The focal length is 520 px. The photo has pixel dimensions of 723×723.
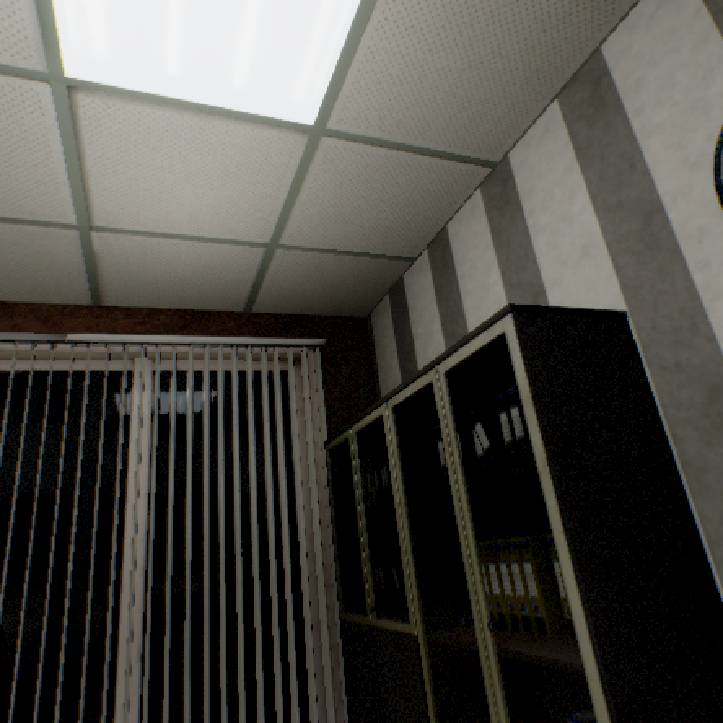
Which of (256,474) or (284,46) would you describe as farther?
(256,474)

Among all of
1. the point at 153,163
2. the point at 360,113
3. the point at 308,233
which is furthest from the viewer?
the point at 308,233

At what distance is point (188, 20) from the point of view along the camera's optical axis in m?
1.76

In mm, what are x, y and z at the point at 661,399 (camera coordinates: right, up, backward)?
(1067, -131, -1795)

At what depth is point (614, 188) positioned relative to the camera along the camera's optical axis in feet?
6.43

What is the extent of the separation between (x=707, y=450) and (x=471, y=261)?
162cm

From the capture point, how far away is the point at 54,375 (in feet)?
12.0

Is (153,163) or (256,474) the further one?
(256,474)

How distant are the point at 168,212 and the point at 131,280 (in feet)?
2.71

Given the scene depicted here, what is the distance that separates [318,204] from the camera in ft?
9.27

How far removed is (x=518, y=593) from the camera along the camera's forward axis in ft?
6.59

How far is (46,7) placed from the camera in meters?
1.69

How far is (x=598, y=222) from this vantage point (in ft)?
6.70

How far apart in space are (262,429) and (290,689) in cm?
164

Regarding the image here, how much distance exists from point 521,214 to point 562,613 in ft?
5.71

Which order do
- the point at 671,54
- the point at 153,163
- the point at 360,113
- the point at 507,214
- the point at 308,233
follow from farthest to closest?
the point at 308,233
the point at 507,214
the point at 153,163
the point at 360,113
the point at 671,54

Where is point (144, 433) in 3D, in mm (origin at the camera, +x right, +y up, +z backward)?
(-1448, -469, -3656)

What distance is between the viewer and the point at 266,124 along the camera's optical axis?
225 centimetres

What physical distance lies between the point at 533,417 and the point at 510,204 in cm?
140

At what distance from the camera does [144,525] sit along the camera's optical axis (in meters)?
3.48

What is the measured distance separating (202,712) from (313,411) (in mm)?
1910

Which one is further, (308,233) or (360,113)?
(308,233)

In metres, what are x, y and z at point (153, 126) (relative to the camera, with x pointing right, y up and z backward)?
(-0.87, 1.01, -2.20)
